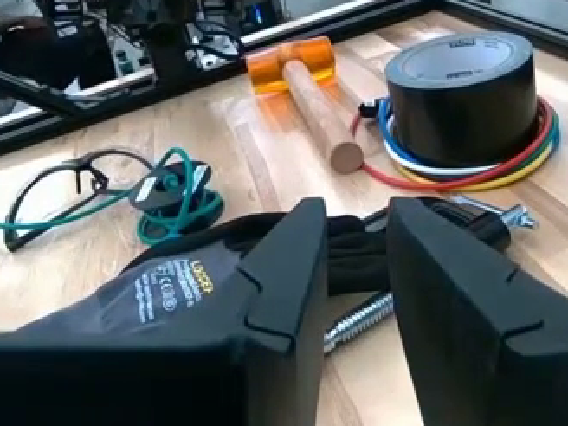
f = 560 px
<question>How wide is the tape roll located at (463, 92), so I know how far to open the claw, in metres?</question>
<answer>My estimate is 0.098 m.</answer>
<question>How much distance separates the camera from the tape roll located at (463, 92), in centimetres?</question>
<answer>Somewhere near 37.1 cm.</answer>
